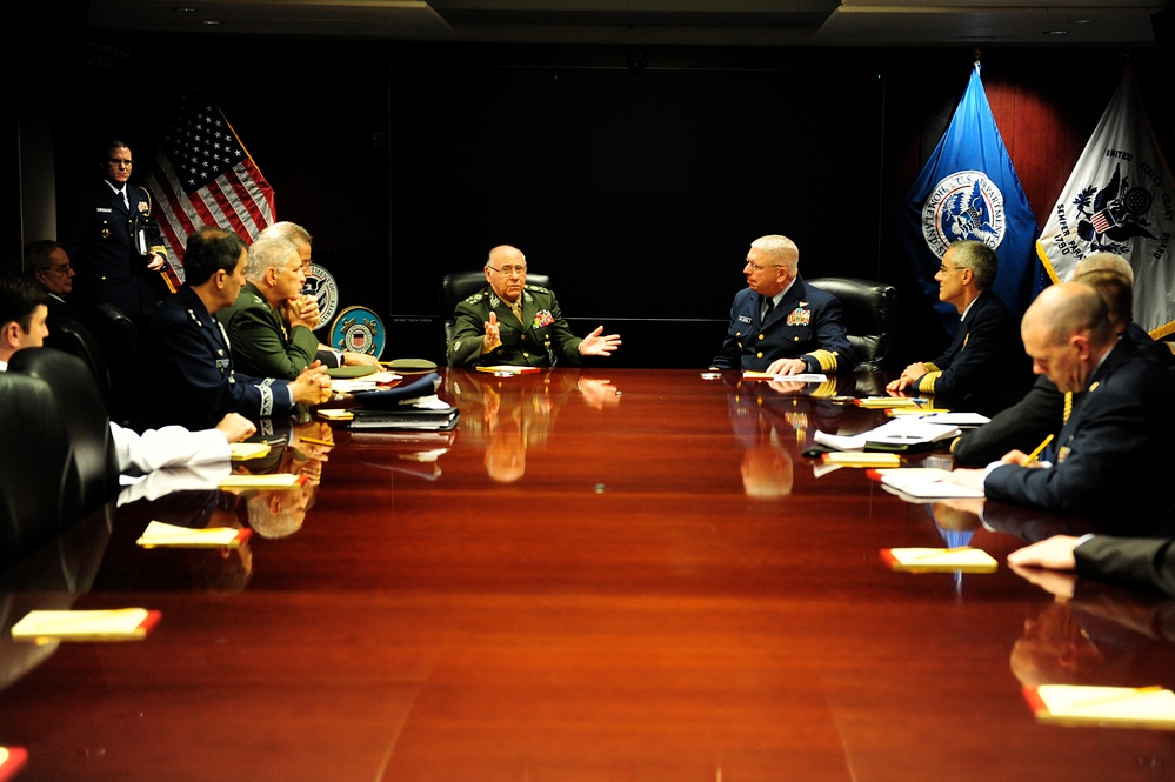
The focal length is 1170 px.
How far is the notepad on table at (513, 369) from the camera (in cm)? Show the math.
Edge pixels: (476, 370), (542, 370)
True span ≈ 29.4 cm
Apparent span = 542 − 476 = 66 px
Depth = focal length × true span ÷ apparent span = 1170 × 29.4 ÷ 66 = 521.2 cm
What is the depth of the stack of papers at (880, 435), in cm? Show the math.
Edge pixels: (814, 433), (960, 432)
True span ≈ 37.9 cm
Apparent span = √((960 − 814)² + (433 − 432)²) = 146 px
Depth = focal length × true span ÷ apparent span = 1170 × 37.9 ÷ 146 = 303.7 cm
